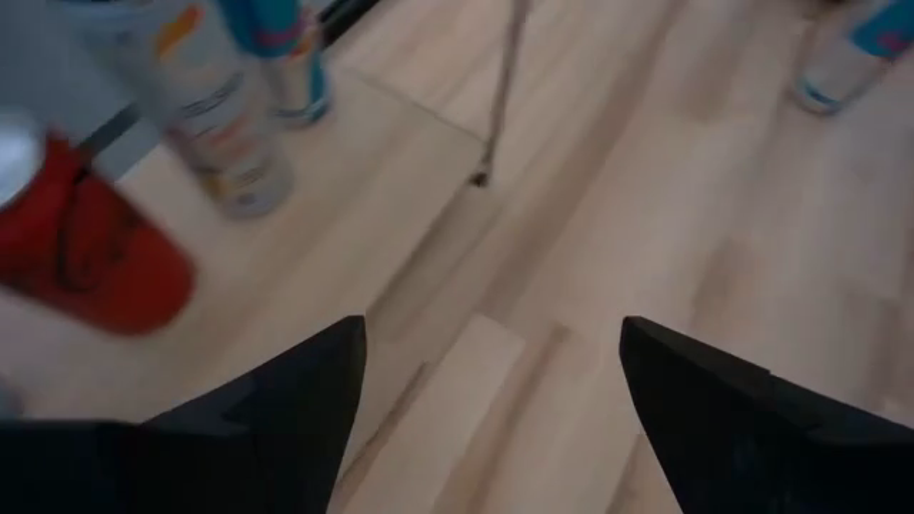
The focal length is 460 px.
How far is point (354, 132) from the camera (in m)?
0.336
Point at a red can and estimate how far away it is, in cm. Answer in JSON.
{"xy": [90, 259], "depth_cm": 19.8}
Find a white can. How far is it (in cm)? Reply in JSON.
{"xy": [160, 40], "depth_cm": 18.1}
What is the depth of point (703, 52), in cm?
46.0
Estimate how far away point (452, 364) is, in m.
0.316
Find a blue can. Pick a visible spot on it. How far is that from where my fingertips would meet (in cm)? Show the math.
Where the fingertips would meet: at (503, 341), depth ≈ 11.0 cm
Blue can: at (274, 26), depth ≈ 25.8 cm
Ahead = object depth - fingertip depth = 25.8 - 11.0 = 14.8 cm
Right of the fingertips ≈ -11.4 cm
Down from the fingertips ≈ -15.1 cm
Straight-line distance = √(ahead² + right² + down²) = √(14.8² + (-11.4)² + (-15.1)²) = 24.0 cm
